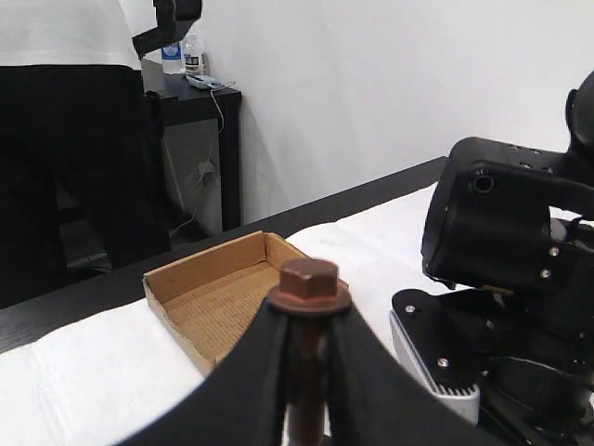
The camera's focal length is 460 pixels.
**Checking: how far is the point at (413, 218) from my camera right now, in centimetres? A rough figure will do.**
67

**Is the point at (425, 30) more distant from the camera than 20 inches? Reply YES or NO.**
YES.

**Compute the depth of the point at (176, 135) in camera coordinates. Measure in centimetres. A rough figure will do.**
185

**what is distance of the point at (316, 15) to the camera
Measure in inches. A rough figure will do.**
42

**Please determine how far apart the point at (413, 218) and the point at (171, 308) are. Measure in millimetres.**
366

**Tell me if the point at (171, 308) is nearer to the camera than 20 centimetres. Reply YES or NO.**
NO.

